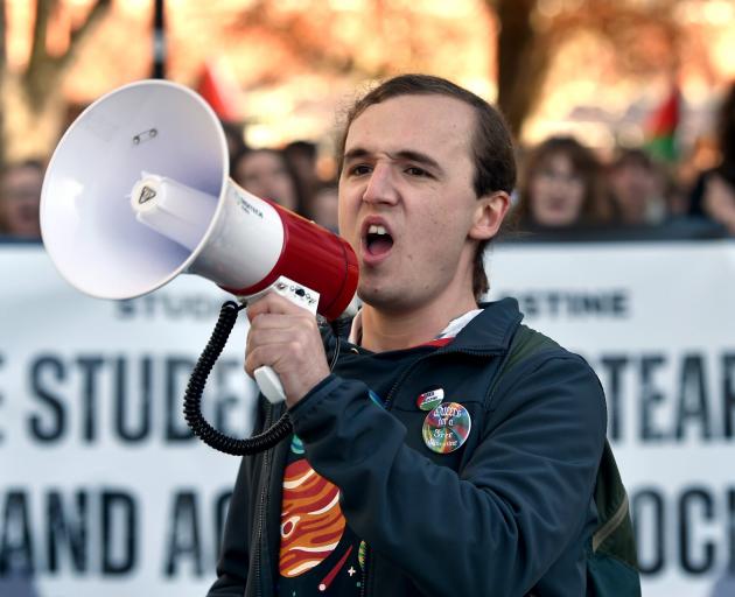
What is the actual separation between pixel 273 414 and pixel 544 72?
2623cm

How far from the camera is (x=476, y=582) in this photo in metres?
3.29

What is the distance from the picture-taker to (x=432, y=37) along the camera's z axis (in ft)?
133

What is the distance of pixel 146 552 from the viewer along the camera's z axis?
764 centimetres

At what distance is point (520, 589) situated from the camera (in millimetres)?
3414

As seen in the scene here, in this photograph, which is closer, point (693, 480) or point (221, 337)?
point (221, 337)

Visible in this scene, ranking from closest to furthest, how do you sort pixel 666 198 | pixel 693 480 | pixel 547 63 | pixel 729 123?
pixel 693 480, pixel 729 123, pixel 666 198, pixel 547 63

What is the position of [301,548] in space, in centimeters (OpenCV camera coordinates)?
(-11, 42, 385)

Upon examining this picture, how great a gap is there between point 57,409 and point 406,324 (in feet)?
12.4

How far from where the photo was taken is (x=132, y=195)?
3585 millimetres

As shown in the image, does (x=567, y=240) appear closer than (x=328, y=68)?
Yes

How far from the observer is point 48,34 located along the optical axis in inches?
946

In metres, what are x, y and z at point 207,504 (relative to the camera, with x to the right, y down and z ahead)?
(-0.54, 0.70, 7.71)

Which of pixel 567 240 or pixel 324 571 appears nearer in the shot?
pixel 324 571

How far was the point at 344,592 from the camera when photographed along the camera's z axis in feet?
12.2

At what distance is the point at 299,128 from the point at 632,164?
21550 mm

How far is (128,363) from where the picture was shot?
306 inches

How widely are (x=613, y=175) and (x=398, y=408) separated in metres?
8.75

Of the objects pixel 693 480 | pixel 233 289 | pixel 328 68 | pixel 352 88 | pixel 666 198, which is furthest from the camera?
pixel 328 68

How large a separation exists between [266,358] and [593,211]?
6.78m

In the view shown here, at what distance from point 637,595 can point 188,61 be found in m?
42.2

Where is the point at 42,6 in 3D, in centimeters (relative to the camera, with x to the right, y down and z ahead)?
(-326, -293, 2286)

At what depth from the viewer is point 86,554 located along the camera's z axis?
761 centimetres
